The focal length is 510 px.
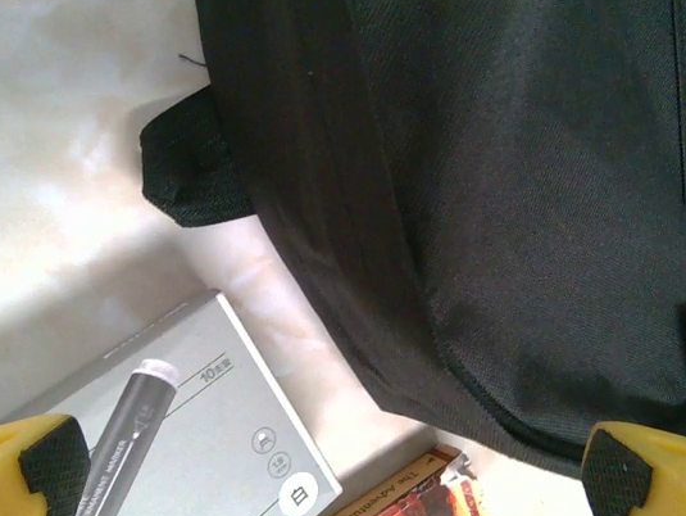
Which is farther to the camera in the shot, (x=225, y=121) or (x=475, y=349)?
(x=225, y=121)

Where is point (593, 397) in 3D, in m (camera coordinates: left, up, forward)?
(-0.082, -0.046, 0.167)

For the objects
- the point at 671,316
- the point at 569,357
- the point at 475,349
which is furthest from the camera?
the point at 671,316

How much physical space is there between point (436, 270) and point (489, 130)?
0.038 m

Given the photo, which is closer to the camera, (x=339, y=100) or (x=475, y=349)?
(x=339, y=100)

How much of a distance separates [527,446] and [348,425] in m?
0.090

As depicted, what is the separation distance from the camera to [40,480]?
0.263 ft

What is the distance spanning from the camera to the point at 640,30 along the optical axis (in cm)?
18.3

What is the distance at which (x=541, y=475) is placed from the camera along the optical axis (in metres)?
0.276

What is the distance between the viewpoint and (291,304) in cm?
20.4

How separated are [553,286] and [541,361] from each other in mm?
23

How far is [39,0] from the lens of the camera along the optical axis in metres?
0.162

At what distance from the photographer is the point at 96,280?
16.8cm

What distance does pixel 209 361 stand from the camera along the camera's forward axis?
15.3cm

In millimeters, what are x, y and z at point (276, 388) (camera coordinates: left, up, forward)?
(22, -42, 164)

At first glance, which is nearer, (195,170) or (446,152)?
(446,152)

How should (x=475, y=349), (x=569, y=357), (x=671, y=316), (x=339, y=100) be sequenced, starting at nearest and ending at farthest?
1. (x=339, y=100)
2. (x=475, y=349)
3. (x=569, y=357)
4. (x=671, y=316)

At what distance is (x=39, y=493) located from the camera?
80 millimetres

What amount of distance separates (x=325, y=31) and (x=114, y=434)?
0.388 feet

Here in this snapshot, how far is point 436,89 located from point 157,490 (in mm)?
133

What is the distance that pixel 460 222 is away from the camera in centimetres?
12.7

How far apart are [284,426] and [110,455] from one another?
53mm

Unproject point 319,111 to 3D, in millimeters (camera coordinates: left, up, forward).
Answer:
(5, 33, 115)
